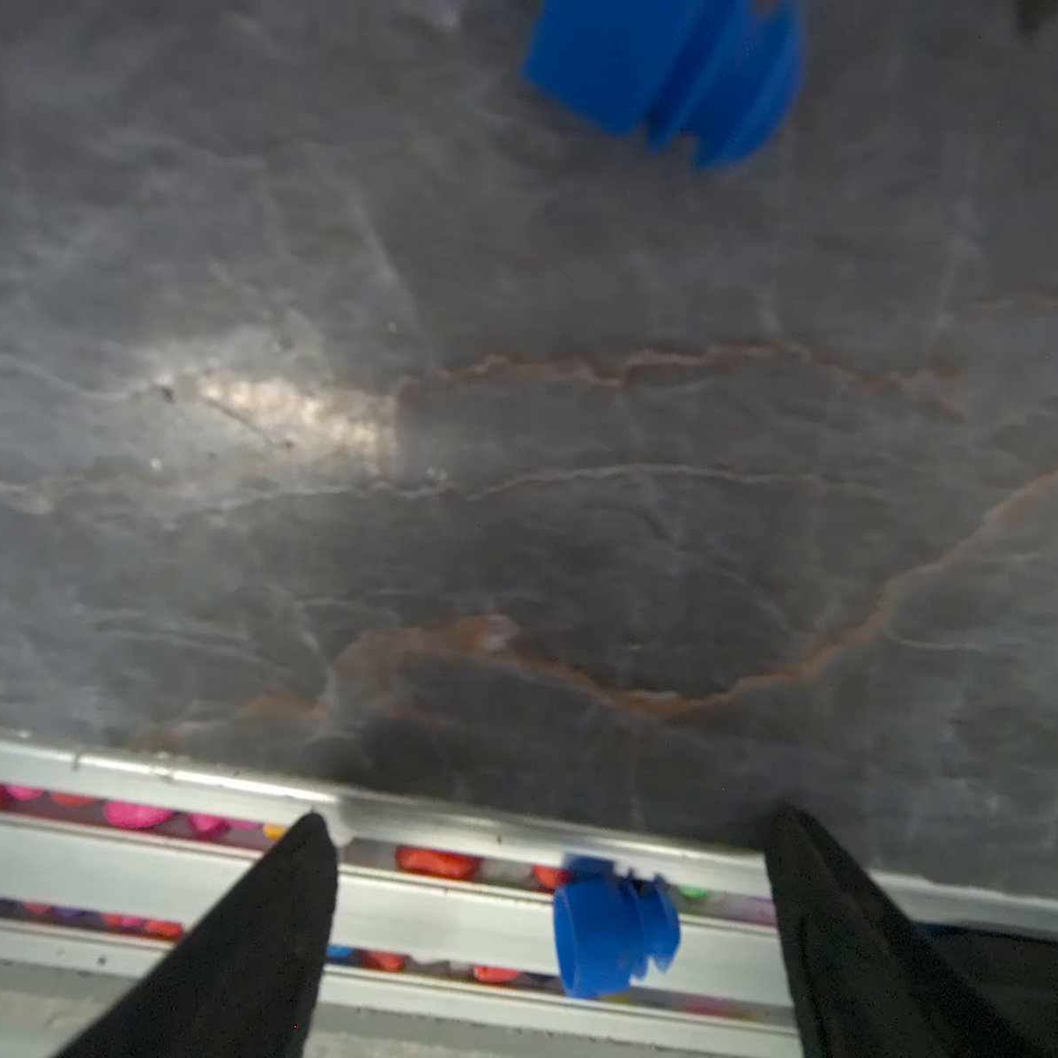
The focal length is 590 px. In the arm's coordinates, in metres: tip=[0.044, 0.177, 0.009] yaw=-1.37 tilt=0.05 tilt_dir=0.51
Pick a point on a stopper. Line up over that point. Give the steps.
Stopper: pixel (615, 924)
Going straight down, the gripper lands at: (553, 831)
Error right in the picture ≈ 0.011 m
Error up in the picture ≈ -0.011 m
Picture right, in the arm's axes = (cos(yaw), sin(yaw)) = (cos(-1.37), sin(-1.37)) = (0.199, -0.980)
Picture up, in the arm's axes = (-sin(yaw), cos(yaw)) = (0.980, 0.199)
Move = error right × picture right + error up × picture up = 0.011 × (0.199, -0.980) + (-0.011) × (0.980, 0.199) = (-0.009, -0.013) m
New position = tip + move = (0.044, 0.177) + (-0.009, -0.013) = (0.035, 0.164) m
Distance to move = √((-0.009)² + (-0.013)²) = 0.016 m
Lined up to begin with (within 0.02 m)? 0.016 < 0.02, so yes
